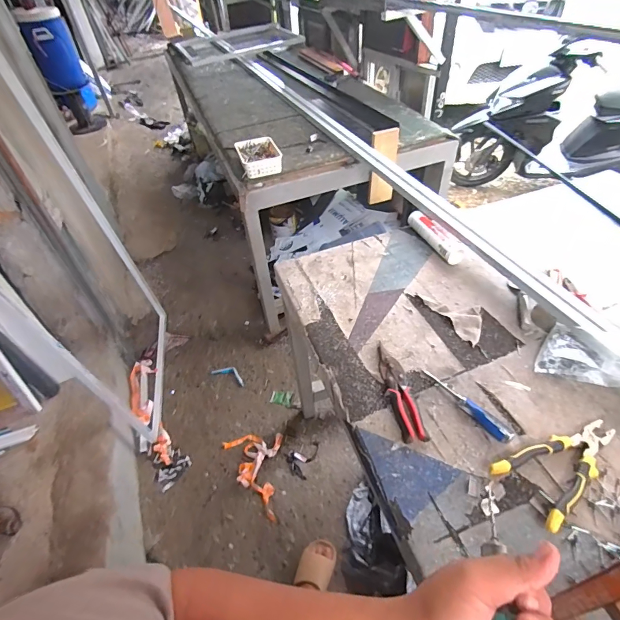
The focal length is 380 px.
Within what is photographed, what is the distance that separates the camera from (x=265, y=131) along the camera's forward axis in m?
1.67

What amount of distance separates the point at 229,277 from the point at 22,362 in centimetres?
113.6

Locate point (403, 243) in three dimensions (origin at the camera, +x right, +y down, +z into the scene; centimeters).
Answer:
(27.1, -19.4, 111.4)

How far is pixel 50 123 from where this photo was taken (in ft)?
5.68

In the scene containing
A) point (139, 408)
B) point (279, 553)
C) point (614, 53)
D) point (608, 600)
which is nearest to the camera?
point (608, 600)

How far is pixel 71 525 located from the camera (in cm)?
111.1

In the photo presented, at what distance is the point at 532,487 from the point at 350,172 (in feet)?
3.89

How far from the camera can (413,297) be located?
0.96 metres

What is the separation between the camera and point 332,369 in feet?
2.69

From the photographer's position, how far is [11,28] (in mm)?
1480

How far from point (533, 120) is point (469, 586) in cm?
272.5

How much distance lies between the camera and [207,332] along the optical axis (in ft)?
6.37

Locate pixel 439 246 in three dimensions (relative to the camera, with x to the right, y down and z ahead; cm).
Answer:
(35.2, -17.4, 104.6)

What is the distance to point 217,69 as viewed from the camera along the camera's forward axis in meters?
2.34

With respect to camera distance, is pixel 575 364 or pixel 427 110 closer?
pixel 575 364

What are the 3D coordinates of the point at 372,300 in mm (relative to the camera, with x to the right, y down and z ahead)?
(157, -24, 958)

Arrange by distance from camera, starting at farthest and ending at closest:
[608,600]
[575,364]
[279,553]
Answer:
1. [279,553]
2. [575,364]
3. [608,600]

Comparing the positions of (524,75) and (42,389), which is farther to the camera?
(524,75)

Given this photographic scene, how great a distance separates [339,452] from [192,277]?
137.5 cm

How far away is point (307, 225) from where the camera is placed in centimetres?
242.2

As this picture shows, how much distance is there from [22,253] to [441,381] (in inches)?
57.02

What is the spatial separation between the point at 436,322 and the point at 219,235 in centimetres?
196.3

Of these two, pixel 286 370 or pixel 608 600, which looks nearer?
pixel 608 600
